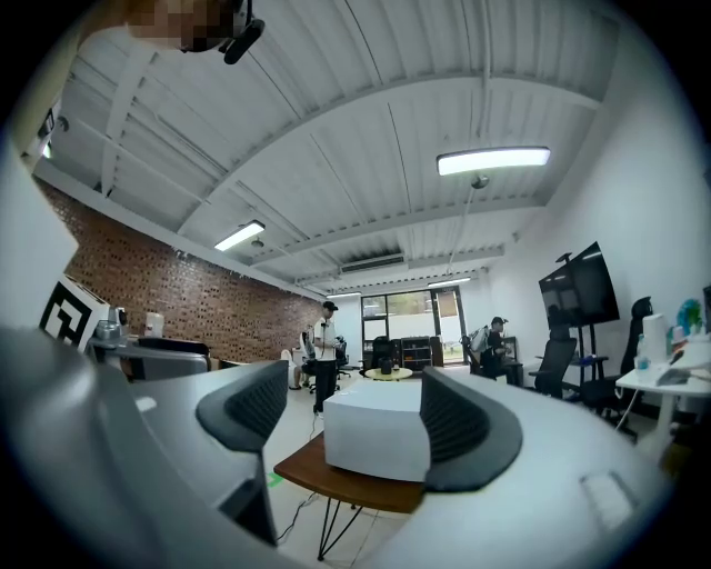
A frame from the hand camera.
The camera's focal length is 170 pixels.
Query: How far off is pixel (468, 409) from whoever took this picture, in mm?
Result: 46 millimetres
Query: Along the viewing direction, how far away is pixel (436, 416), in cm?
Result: 6.2 centimetres
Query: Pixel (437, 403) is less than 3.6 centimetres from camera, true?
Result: No
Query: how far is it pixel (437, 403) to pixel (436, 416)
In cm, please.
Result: 0.7 centimetres
